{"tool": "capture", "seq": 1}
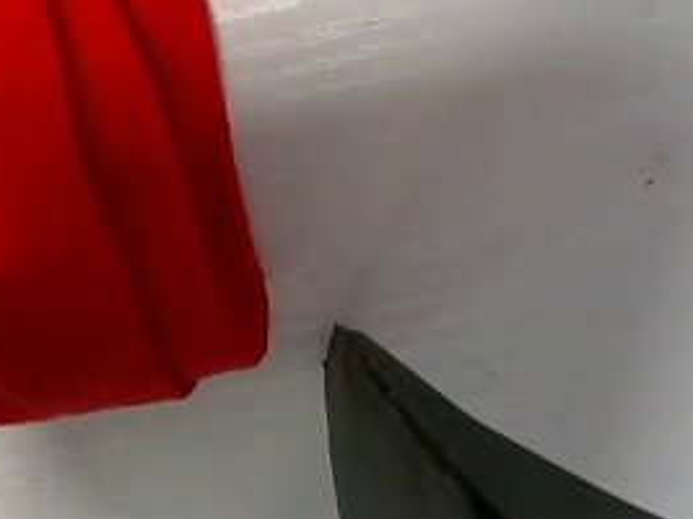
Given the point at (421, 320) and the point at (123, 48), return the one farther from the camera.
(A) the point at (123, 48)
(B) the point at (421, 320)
(B) the point at (421, 320)
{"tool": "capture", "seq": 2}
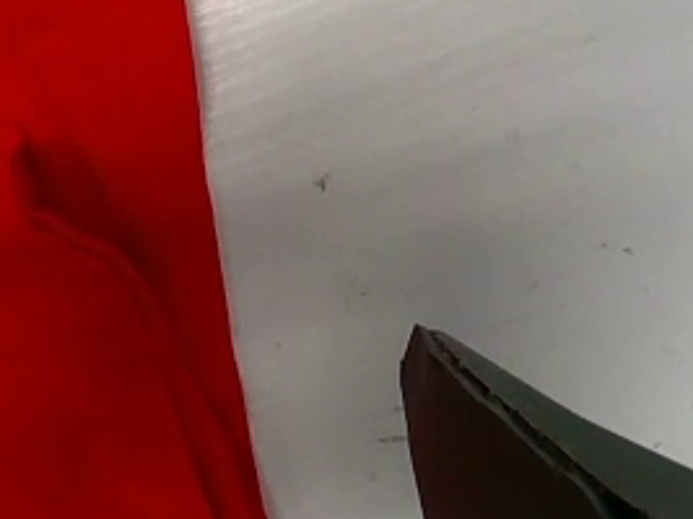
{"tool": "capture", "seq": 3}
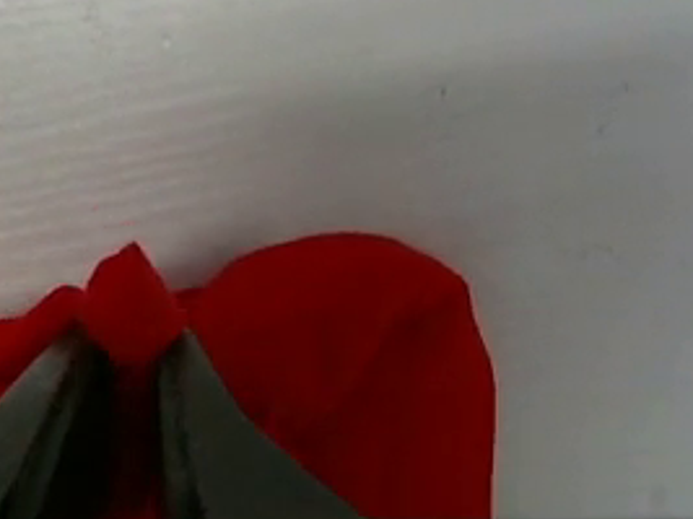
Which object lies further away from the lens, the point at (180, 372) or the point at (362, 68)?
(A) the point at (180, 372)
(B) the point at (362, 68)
(B) the point at (362, 68)
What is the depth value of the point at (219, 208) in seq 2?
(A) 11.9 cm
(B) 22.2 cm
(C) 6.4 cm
(B) 22.2 cm
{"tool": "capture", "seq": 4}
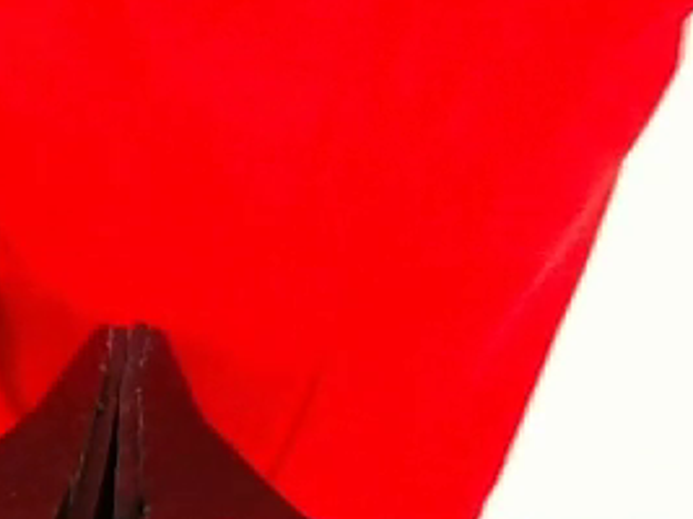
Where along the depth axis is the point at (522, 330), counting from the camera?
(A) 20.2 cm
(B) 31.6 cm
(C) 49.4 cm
(A) 20.2 cm
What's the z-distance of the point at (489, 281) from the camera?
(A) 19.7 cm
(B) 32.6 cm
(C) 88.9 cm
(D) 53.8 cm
(A) 19.7 cm
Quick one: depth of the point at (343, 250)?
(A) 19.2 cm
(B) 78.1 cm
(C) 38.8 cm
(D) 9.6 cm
(A) 19.2 cm
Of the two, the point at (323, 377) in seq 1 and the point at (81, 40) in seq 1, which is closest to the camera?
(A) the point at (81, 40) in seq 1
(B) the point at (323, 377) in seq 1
(A) the point at (81, 40) in seq 1
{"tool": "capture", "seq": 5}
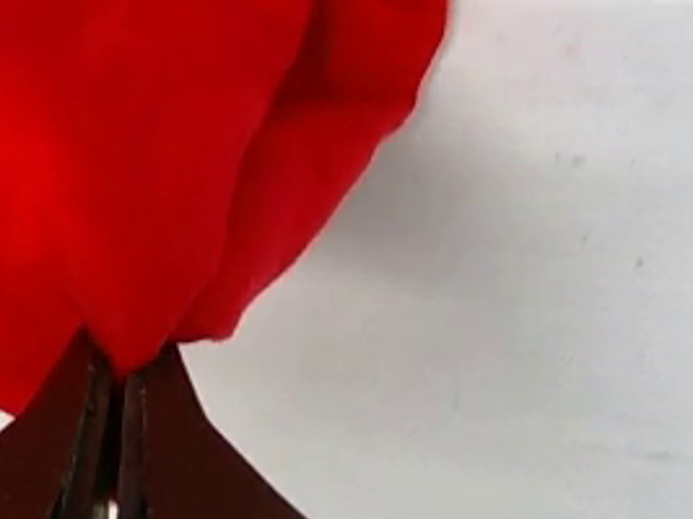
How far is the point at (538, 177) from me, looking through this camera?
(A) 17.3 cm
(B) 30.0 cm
(B) 30.0 cm
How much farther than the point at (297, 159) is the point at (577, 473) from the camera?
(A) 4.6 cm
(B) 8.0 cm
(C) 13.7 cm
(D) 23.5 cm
(B) 8.0 cm
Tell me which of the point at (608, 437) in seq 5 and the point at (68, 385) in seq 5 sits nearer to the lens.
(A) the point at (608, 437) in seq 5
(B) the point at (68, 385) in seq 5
(B) the point at (68, 385) in seq 5
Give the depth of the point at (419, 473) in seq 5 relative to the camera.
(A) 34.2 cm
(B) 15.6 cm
(A) 34.2 cm
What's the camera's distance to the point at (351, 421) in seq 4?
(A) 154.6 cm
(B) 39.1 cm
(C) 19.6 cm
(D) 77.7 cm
(C) 19.6 cm
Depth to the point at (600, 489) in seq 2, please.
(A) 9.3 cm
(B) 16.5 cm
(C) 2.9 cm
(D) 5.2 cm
(A) 9.3 cm
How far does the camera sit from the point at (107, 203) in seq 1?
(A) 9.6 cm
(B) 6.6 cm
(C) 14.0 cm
(C) 14.0 cm
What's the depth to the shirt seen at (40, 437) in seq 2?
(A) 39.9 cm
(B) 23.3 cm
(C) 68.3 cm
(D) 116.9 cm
(B) 23.3 cm
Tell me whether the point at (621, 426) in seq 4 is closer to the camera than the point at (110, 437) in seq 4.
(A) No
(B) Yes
(A) No
